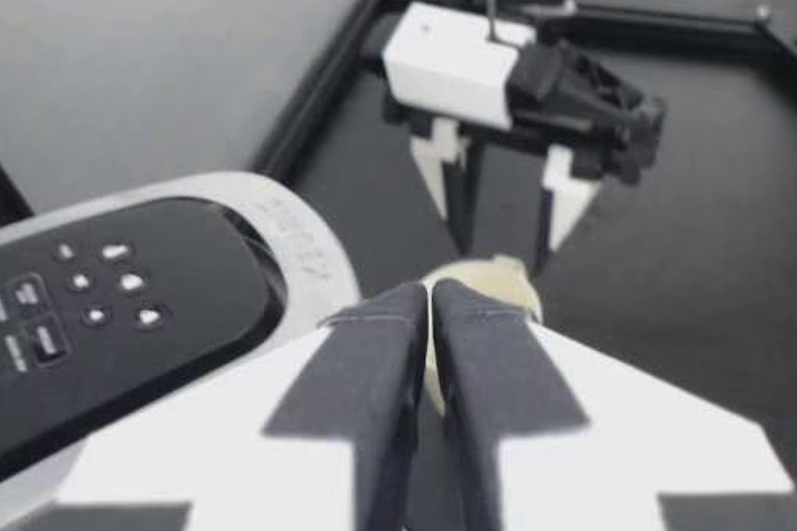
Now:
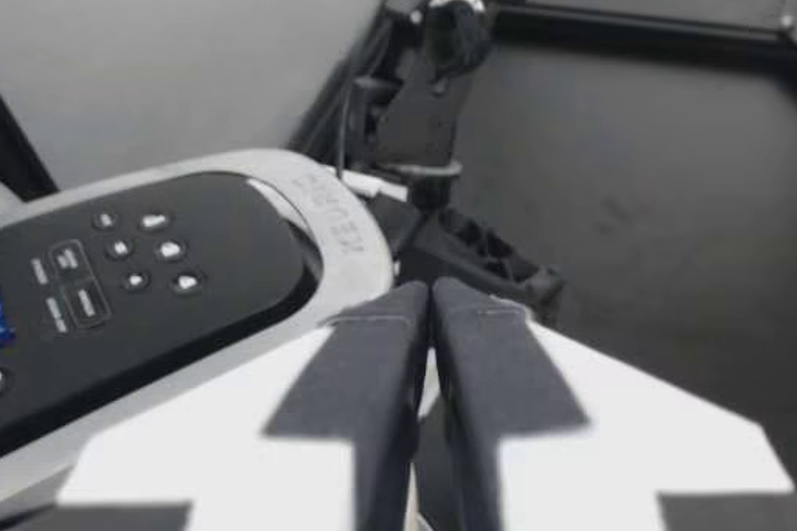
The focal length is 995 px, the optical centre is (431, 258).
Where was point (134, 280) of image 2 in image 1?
[95, 315]
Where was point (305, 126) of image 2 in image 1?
[280, 126]
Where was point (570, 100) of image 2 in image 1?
hidden
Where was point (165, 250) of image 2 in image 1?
[126, 283]
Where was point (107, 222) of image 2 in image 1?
[68, 254]
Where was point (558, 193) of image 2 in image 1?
[537, 193]
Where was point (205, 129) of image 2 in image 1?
[179, 138]
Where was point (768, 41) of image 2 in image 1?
[744, 33]
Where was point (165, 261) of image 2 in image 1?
[126, 294]
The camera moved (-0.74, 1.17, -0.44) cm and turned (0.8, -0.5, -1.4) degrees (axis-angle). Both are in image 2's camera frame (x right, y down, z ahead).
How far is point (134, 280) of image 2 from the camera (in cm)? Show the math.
Match in image 1: (95, 315)
Lens distortion: small
With the camera's turn undone = (95, 315) rotated by (-0.8, 0.5, 1.4) degrees = (103, 321)
Shift in y = 321 - 280 = 41 px
Pixels from centre = 321 - 258 = 63 px
Depth = (focal length * move down - pixels from centre * move ahead) / shift = (995 * 1.17 - 63 * (-0.44)) / 41 = (1164.15 - (-27.72)) / 41 = 1191.87 / 41 = 29.1 cm
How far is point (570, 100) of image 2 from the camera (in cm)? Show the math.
Match in image 1: hidden, so can't triangulate
Depth by eye ~ 72.2 cm
